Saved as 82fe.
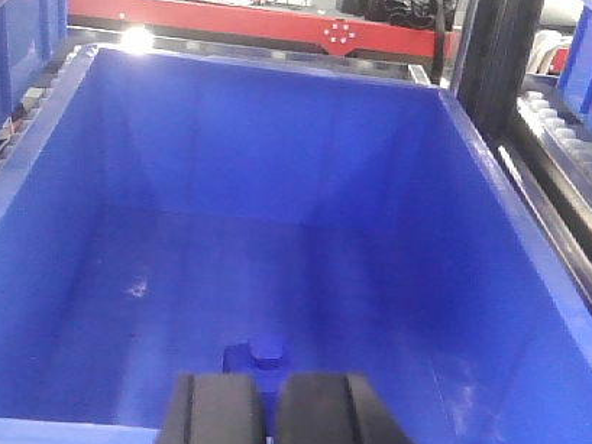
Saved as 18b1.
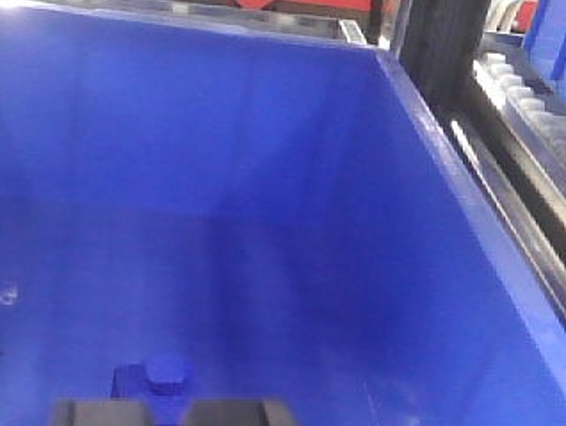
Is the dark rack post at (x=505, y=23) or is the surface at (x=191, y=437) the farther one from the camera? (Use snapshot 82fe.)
dark rack post at (x=505, y=23)
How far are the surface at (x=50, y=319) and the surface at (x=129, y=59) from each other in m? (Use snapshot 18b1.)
0.218
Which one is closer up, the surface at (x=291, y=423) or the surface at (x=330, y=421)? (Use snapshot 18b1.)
surface at (x=291, y=423)
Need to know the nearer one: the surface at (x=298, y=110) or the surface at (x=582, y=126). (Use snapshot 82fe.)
surface at (x=298, y=110)
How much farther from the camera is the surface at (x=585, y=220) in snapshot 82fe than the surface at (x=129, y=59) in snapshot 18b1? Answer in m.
0.125
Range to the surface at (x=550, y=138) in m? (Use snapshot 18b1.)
0.979
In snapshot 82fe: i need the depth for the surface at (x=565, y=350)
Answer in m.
0.397
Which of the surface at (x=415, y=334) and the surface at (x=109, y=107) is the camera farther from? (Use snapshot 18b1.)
surface at (x=109, y=107)
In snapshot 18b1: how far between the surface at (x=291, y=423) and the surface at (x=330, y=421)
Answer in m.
0.465
